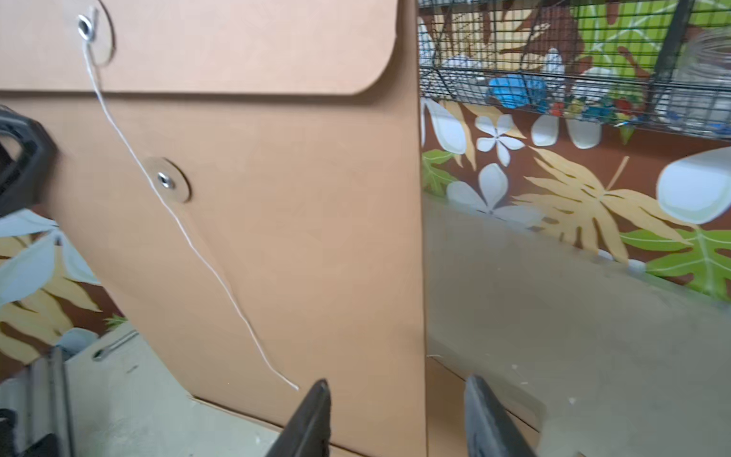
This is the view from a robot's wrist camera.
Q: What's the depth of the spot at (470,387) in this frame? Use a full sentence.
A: From the viewpoint of this photo, the spot at (470,387) is 8.9 cm away.
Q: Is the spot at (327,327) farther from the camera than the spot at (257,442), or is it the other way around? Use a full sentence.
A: In this photo, of the spot at (327,327) and the spot at (257,442), the more distant one is the spot at (257,442).
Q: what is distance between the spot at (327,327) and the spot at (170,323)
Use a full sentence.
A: The distance of the spot at (327,327) from the spot at (170,323) is about 14.4 cm.
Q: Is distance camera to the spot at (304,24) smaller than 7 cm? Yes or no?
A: No
